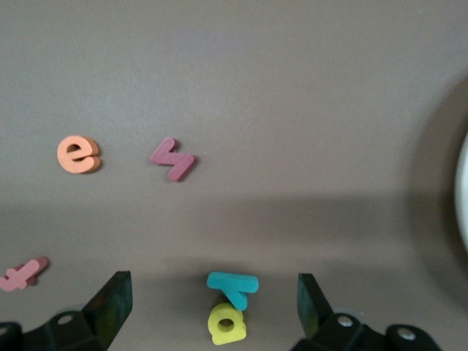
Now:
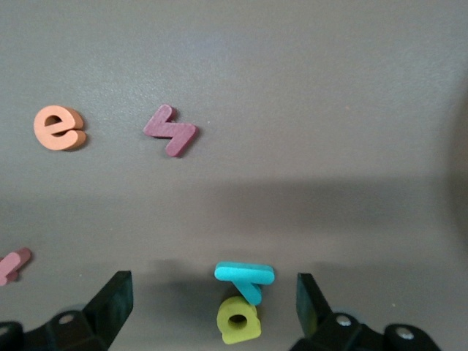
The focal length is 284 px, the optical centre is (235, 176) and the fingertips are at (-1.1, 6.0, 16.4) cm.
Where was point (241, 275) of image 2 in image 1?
[230, 284]
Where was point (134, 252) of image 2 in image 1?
[138, 262]
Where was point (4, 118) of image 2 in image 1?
[31, 144]
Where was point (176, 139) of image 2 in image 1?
[177, 166]
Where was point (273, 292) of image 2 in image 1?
[258, 300]
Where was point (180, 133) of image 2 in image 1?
[181, 162]
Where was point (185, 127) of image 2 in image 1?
[185, 157]
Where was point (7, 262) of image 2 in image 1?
[27, 268]
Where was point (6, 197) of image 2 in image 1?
[30, 212]
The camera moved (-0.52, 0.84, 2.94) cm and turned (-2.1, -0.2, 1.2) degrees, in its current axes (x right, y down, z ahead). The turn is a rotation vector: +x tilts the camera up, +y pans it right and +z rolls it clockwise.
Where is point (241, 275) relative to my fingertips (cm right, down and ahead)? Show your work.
Match in image 1: (230, 284)
Lens distortion: small
Corrected for the turn = (230, 284) rotated by (2.1, 0.2, -1.2) degrees = (233, 272)
Disparity in x = 233 − 241 = -8 px, too small to triangulate
Depth ≈ 16.7 cm
Right of the camera = (x − centre x) × depth ÷ focal length = (241 − 235) × 16.7 ÷ 284 = 0.4 cm
Down from the camera = (y − centre y) × depth ÷ focal length = (275 − 176) × 16.7 ÷ 284 = 5.8 cm
Offset = (right, down, depth) − fingertips = (0.4, 5.8, 16.7) − (-1.1, 6.0, 16.4) = (1.5, -0.2, 0.3) cm
If I closed now, would that point be between the fingertips? yes
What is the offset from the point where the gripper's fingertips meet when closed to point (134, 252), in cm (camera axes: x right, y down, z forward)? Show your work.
Match in image 1: (138, 262)
Lens distortion: small
Corrected for the turn = (138, 262) rotated by (2.1, 0.2, -1.2) degrees = (142, 253)
Disparity in x = 142 − 134 = 8 px, too small to triangulate
Depth ≈ 17.5 cm
Right of the camera = (x − centre x) × depth ÷ focal length = (134 − 235) × 17.5 ÷ 284 = -6.2 cm
Down from the camera = (y − centre y) × depth ÷ focal length = (252 − 176) × 17.5 ÷ 284 = 4.7 cm
Offset = (right, down, depth) − fingertips = (-6.2, 4.7, 17.5) − (-1.1, 6.0, 16.4) = (-5.1, -1.3, 1.1) cm
If I closed now, would that point be between the fingertips? no
